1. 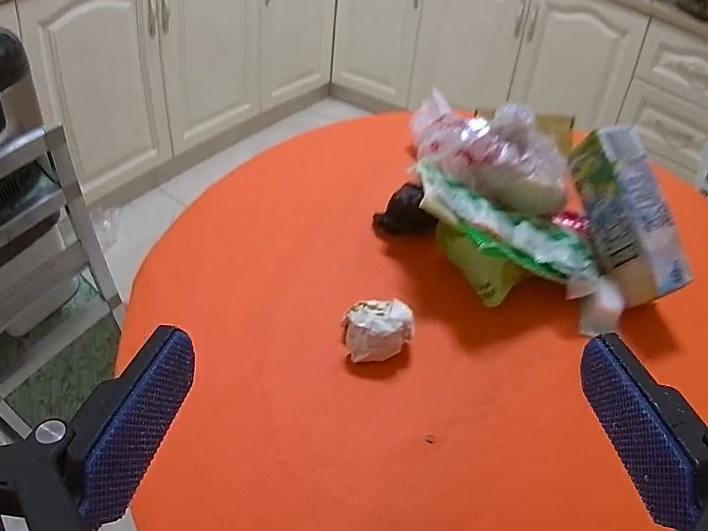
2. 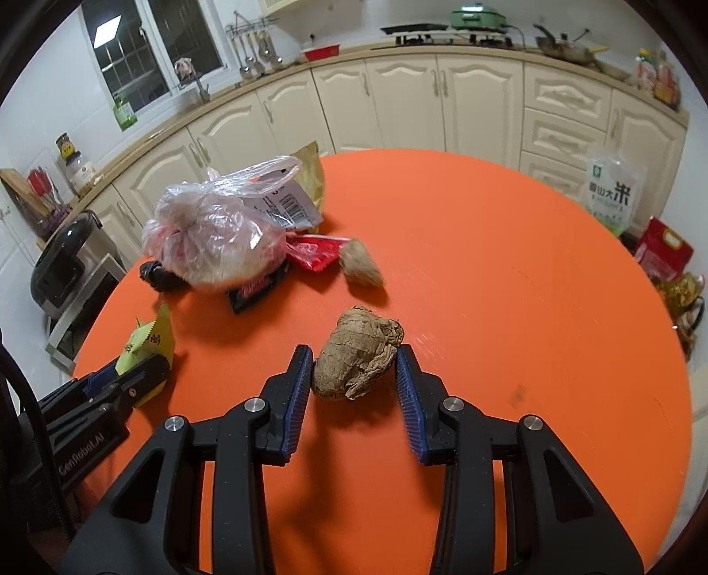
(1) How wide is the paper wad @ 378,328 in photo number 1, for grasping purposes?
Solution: 5.2 cm
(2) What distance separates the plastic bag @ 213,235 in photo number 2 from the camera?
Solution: 15.1 cm
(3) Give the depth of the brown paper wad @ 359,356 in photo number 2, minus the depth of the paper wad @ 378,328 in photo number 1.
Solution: -22.6 cm
